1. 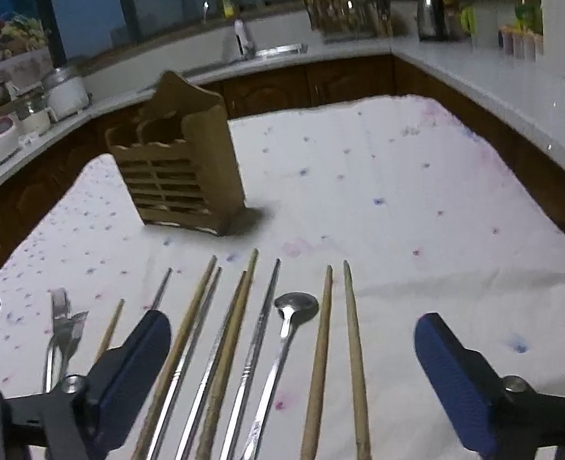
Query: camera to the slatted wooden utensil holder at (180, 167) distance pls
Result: 34.7 centimeters
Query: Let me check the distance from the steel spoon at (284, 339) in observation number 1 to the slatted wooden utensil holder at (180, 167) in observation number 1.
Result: 21.0 centimeters
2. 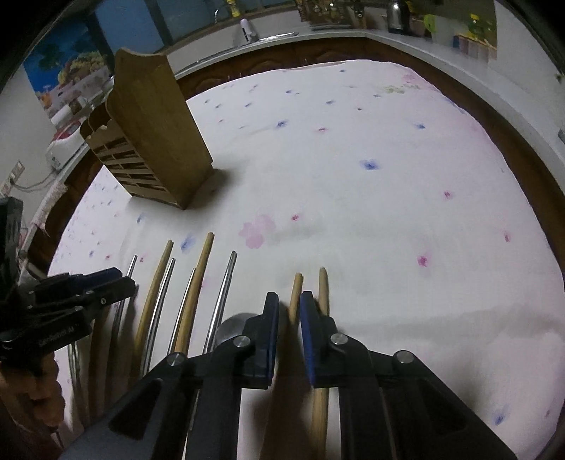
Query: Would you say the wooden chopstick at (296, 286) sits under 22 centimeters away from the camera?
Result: yes
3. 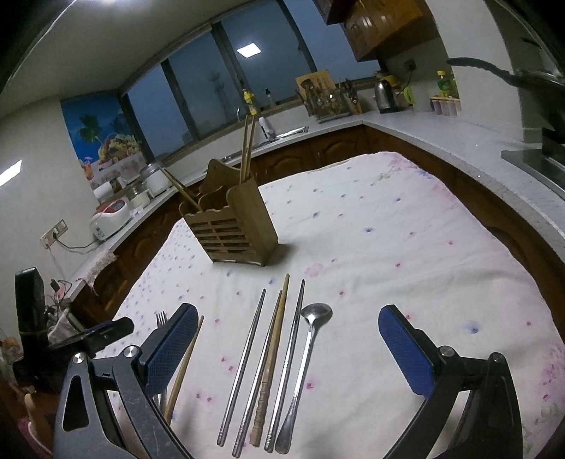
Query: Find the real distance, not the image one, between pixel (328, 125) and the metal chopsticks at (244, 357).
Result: 144.4 centimeters
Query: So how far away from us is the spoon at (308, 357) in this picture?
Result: 20.4 centimeters
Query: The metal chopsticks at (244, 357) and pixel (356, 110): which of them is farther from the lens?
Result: pixel (356, 110)
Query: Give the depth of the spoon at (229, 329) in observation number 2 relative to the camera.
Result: 12.6 centimeters
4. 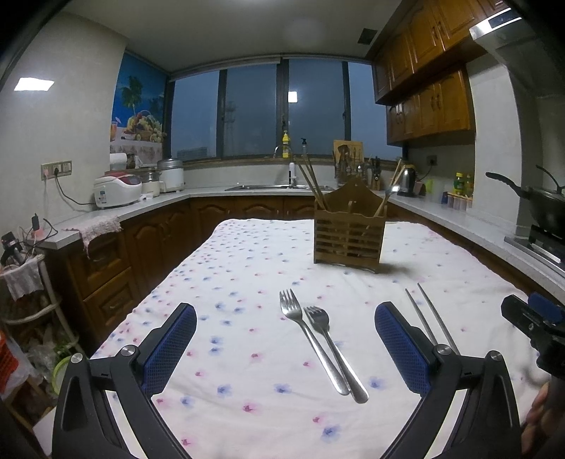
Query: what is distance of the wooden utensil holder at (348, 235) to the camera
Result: 42.8 centimeters
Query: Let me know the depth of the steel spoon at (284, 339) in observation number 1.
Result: 24.9 centimeters
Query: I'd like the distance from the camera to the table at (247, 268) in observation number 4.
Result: 44.4 centimeters
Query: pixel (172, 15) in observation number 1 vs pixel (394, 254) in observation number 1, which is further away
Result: pixel (172, 15) in observation number 1
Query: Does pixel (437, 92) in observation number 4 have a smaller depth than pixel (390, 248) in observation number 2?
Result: no
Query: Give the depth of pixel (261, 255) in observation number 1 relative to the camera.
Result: 34.0 centimeters
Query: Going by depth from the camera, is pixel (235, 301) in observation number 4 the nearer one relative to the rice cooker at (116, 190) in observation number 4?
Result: yes
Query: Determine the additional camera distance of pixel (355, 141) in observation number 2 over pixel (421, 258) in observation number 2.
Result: 7.3 centimeters
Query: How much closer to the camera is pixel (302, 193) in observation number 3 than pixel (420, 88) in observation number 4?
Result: 50.0 centimeters
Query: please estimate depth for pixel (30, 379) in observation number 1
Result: 24.3 centimeters
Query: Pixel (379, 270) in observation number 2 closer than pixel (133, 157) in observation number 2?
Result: yes
